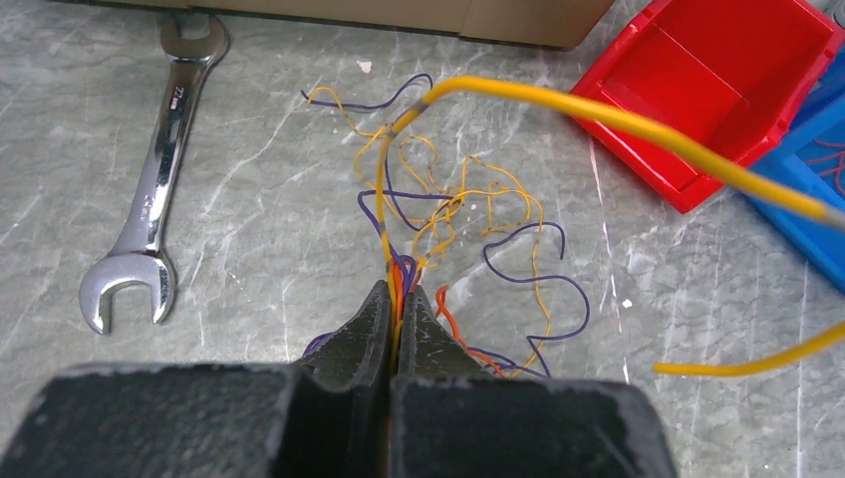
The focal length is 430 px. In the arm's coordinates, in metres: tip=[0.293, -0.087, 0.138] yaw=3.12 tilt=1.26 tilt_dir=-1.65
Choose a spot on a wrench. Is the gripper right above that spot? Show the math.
Wrench: pixel (136, 263)
Where the gripper would land: (371, 342)
Gap right in the picture ≈ -0.139 m
Gap up in the picture ≈ 0.038 m
Picture right, in the arm's axes = (cos(yaw), sin(yaw)) = (cos(3.12), sin(3.12)) = (-1.000, 0.022)
Picture up, in the arm's axes = (-sin(yaw), cos(yaw)) = (-0.022, -1.000)
Move = gap right · picture right + gap up · picture up = -0.139 · (-1.000, 0.022) + 0.038 · (-0.022, -1.000) = (0.138, -0.041) m
Target = tip + move = (0.293, -0.087) + (0.138, -0.041) = (0.431, -0.128) m
Length of the move = √(0.138² + (-0.041)²) = 0.144 m
Lined up (within 0.02 m)? 0.144 ≥ 0.02, so no
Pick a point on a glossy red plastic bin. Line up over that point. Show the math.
Glossy red plastic bin: pixel (711, 65)
Where the gripper would land: (371, 342)
Gap right in the picture ≈ 0.289 m
Gap up in the picture ≈ 0.253 m
Picture right, in the arm's axes = (cos(yaw), sin(yaw)) = (cos(3.12), sin(3.12)) = (-1.000, 0.022)
Picture up, in the arm's axes = (-sin(yaw), cos(yaw)) = (-0.022, -1.000)
Move = gap right · picture right + gap up · picture up = 0.289 · (-1.000, 0.022) + 0.253 · (-0.022, -1.000) = (-0.295, -0.247) m
Target = tip + move = (0.293, -0.087) + (-0.295, -0.247) = (-0.002, -0.334) m
Length of the move = √((-0.295)² + (-0.247)²) = 0.385 m
Lined up to begin with (within 0.02 m)? 0.385 ≥ 0.02, so no
